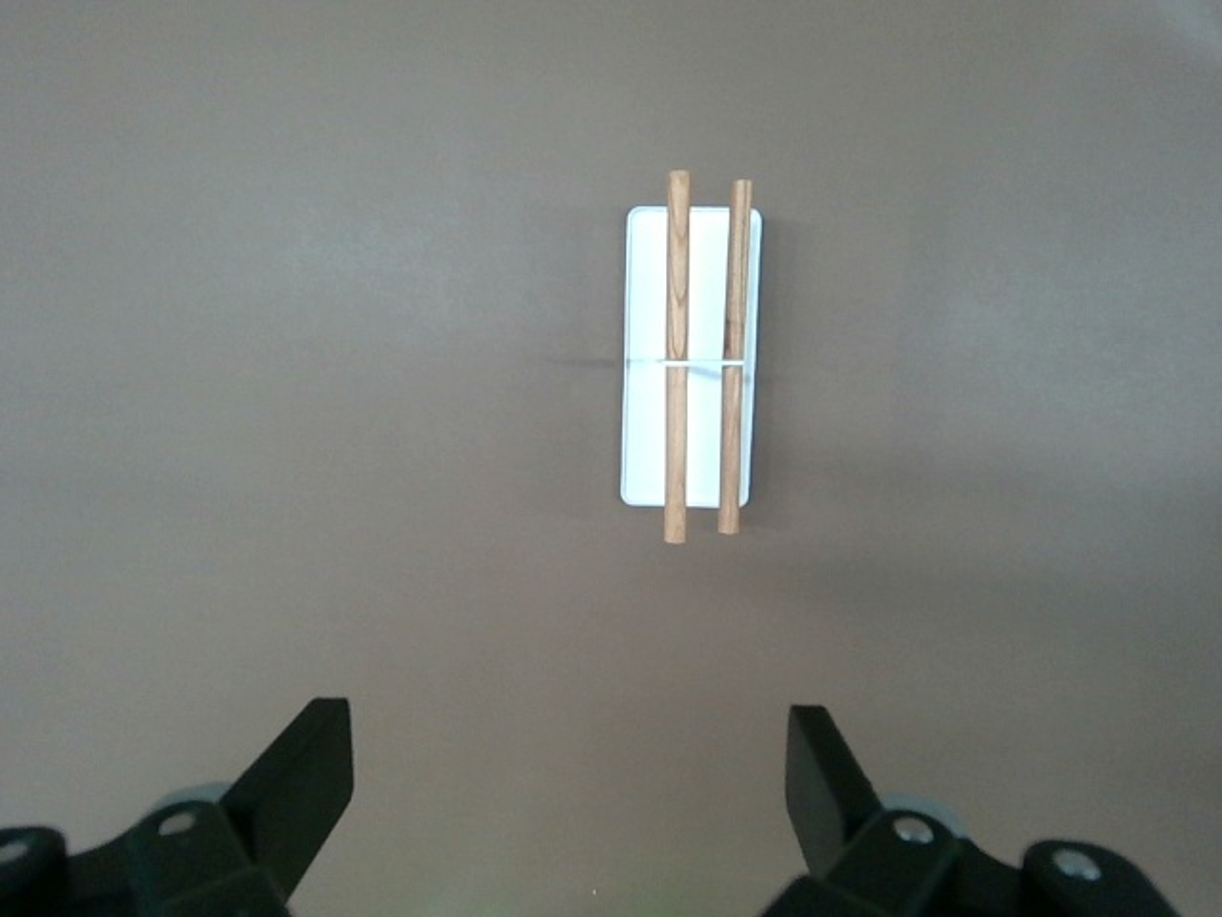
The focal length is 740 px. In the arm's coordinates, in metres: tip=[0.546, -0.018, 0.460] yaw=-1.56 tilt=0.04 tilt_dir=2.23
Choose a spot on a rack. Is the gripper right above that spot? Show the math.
Rack: at (690, 354)
Where the gripper would land: (623, 481)
Error right in the image ≈ 0.052 m
Error up in the image ≈ 0.099 m
Image right, in the arm's axes = (cos(yaw), sin(yaw)) = (cos(-1.56), sin(-1.56)) = (0.011, -1.000)
Image up, in the arm's axes = (-sin(yaw), cos(yaw)) = (1.000, 0.011)
Move = error right × image right + error up × image up = 0.052 × (0.011, -1.000) + 0.099 × (1.000, 0.011) = (0.100, -0.051) m
Target = tip + move = (0.546, -0.018) + (0.100, -0.051) = (0.646, -0.069) m
Distance to move = √(0.100² + (-0.051)²) = 0.112 m
Lined up (within 0.02 m)? 0.112 ≥ 0.02, so no
